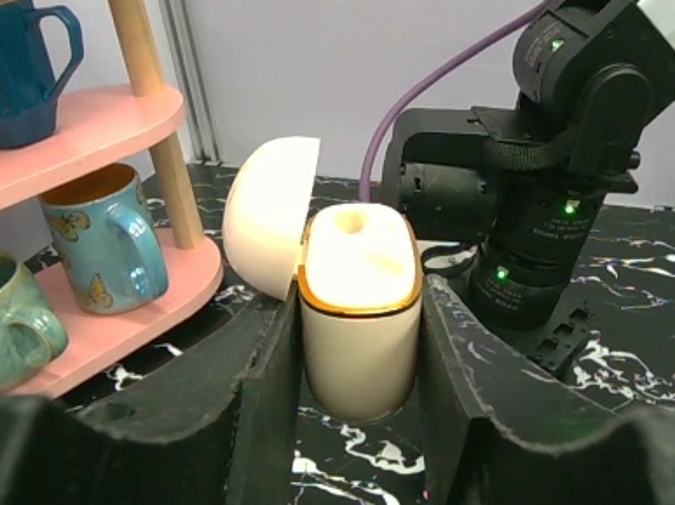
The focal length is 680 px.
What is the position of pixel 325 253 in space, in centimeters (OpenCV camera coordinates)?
(-0.2, 0.0, 12.6)

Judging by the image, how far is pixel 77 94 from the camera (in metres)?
0.65

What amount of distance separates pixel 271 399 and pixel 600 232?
2.180ft

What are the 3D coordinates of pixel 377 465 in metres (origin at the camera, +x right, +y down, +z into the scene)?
(0.028, 0.147, 0.480)

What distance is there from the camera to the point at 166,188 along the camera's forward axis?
678mm

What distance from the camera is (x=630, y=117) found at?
32.0cm

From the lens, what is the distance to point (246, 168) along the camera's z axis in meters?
0.13

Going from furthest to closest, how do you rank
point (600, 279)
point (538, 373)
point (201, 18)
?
point (201, 18), point (600, 279), point (538, 373)

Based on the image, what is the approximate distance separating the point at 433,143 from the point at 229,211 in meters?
0.24

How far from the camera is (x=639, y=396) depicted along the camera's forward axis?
0.50m

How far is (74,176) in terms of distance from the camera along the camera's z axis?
0.52 meters

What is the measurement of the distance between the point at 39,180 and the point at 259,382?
0.47 meters

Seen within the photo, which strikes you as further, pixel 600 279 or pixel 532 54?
pixel 600 279

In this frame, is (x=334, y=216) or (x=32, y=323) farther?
(x=32, y=323)

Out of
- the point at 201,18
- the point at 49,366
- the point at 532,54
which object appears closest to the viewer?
the point at 532,54

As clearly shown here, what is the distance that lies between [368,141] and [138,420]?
2.811 feet

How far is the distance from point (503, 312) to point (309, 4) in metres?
0.57

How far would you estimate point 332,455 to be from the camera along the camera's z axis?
0.49 meters

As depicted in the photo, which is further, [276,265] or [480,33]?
[480,33]

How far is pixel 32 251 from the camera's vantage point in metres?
0.81

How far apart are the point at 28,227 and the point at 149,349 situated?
0.29m

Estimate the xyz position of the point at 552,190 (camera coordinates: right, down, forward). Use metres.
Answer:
(0.113, -0.033, 0.354)

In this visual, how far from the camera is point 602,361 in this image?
535 mm
